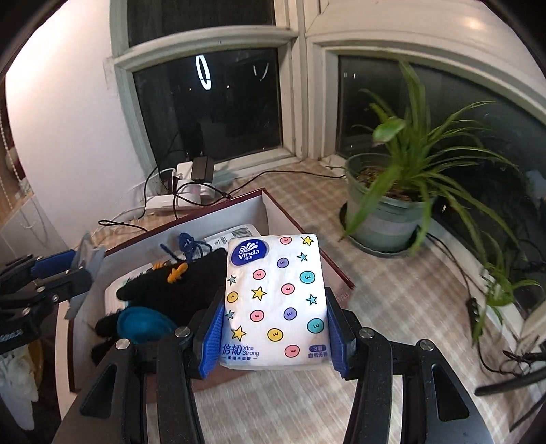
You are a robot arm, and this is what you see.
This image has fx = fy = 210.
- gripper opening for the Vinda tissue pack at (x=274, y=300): 5 centimeters
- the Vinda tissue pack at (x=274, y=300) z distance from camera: 10 centimeters
